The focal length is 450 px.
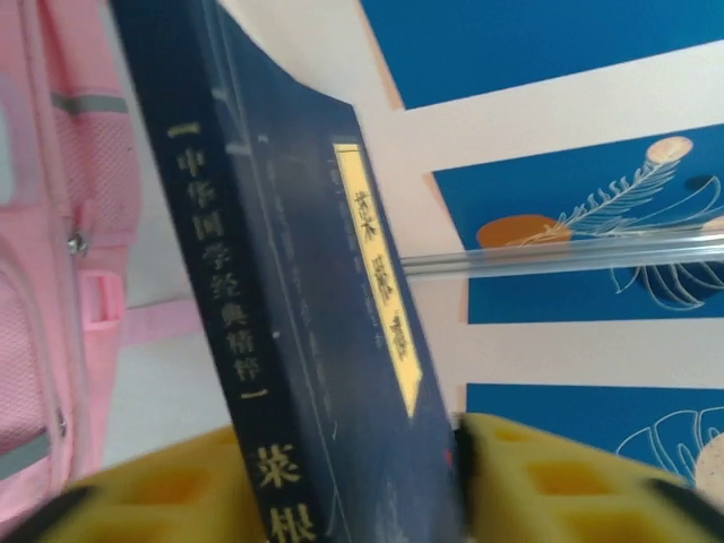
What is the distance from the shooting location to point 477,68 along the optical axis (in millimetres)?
496

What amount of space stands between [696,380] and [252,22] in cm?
78.0

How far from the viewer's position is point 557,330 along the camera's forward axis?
0.771m

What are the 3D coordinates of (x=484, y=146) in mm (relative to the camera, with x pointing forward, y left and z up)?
(603, -166, 169)

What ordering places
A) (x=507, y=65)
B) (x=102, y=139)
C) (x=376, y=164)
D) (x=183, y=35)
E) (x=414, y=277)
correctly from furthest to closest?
(x=414, y=277), (x=376, y=164), (x=507, y=65), (x=102, y=139), (x=183, y=35)

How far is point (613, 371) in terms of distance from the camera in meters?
0.712

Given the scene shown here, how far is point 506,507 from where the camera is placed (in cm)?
6.0

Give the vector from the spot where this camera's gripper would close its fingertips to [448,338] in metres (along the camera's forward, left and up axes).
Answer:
(0.744, -0.160, -0.093)

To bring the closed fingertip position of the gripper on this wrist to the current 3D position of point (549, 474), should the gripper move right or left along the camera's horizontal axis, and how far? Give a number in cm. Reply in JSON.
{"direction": "right", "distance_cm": 2.9}

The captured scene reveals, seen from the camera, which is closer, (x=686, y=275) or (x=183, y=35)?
(x=183, y=35)

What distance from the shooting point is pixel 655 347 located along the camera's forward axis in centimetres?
70.3

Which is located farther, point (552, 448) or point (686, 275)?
point (686, 275)

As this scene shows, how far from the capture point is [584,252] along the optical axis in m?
0.791

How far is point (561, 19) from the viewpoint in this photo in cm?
43.5

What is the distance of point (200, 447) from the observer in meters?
0.076

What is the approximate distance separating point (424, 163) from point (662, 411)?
0.516 metres

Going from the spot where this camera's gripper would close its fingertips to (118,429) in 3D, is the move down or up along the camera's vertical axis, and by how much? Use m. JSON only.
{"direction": "down", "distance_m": 0.075}

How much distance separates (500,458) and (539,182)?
2.153 feet

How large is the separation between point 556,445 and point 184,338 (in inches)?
13.50

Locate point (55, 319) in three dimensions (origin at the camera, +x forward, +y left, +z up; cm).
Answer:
(20.9, 14.5, -2.3)

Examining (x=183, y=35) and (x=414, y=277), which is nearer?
(x=183, y=35)

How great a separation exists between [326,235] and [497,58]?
18.67 inches

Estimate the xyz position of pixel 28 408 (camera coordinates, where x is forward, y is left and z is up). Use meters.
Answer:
(0.191, 0.145, -0.060)

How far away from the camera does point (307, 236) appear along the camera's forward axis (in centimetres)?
8.1

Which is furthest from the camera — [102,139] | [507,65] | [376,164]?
[376,164]

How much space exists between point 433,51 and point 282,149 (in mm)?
468

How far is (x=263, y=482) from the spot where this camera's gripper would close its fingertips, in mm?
39
